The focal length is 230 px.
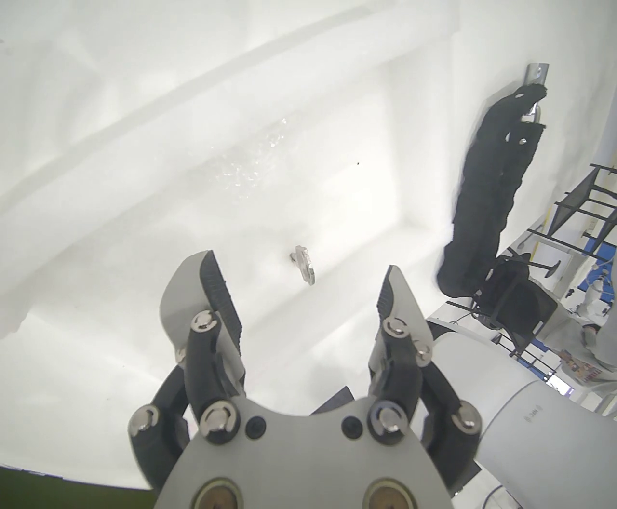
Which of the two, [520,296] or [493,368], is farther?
[520,296]

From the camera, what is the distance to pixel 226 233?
0.149 metres

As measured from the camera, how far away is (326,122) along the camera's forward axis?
14.6 centimetres

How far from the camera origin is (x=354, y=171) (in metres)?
0.173

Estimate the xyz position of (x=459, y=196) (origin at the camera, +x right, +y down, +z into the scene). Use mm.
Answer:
(174, -76, 253)

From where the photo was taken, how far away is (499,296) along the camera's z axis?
5.204ft

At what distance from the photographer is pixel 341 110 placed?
0.146m

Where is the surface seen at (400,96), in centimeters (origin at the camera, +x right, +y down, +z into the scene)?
(6.9, -12.1, 16.0)

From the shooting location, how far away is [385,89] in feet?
0.503

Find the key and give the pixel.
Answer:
(303, 263)

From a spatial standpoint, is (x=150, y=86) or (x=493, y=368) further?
(x=493, y=368)

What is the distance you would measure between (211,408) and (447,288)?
13.42 inches

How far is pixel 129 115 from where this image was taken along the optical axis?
3.95 inches

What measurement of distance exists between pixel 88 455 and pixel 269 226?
0.879 ft

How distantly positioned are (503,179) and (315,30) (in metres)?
0.275

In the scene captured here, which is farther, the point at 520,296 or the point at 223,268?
the point at 520,296

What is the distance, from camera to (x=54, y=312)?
0.399 ft

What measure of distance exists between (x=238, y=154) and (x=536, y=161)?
1.396 feet
